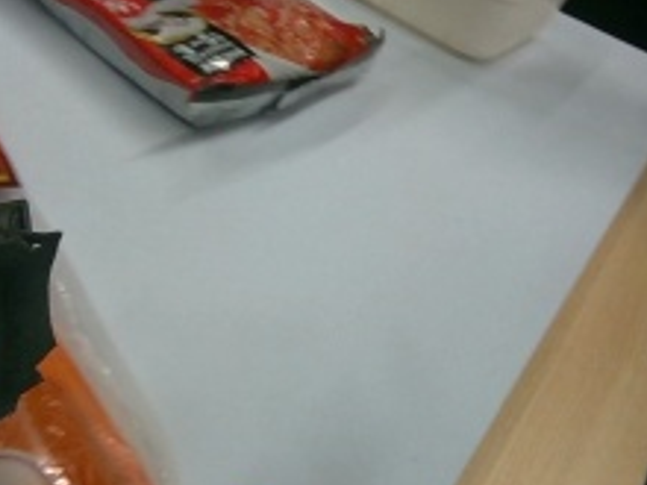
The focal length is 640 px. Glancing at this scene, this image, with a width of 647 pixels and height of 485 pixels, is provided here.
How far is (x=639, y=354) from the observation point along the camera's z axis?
0.309 meters

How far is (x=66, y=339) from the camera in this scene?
0.199m

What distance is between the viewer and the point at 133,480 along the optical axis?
0.168m

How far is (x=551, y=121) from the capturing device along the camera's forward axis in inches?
16.38

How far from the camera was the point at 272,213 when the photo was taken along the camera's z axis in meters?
0.274

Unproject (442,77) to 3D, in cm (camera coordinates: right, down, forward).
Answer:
(7.7, -10.8, 41.5)

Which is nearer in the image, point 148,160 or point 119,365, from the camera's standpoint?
point 119,365

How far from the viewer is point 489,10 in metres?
0.411

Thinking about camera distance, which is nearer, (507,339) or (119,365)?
(119,365)

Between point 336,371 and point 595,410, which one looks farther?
point 595,410

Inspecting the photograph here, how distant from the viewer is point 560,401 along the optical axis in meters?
0.271

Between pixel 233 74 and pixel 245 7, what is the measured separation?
2.56 inches

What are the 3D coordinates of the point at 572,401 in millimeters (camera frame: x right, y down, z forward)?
(102, 65, 273)

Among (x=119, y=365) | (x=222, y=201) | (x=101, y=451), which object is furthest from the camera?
(x=222, y=201)

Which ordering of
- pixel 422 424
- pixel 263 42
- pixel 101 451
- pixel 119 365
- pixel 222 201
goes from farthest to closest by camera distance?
pixel 263 42, pixel 222 201, pixel 422 424, pixel 119 365, pixel 101 451

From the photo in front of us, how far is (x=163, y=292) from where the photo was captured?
22.6 centimetres

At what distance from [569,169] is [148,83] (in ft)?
0.797

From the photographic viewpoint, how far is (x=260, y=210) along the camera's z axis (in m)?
0.273

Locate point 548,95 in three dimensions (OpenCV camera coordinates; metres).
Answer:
(0.154, -0.102, 0.442)

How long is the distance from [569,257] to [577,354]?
47 millimetres

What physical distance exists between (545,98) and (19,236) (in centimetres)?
42.0

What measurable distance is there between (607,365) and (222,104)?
208mm

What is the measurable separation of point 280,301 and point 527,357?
0.100 metres
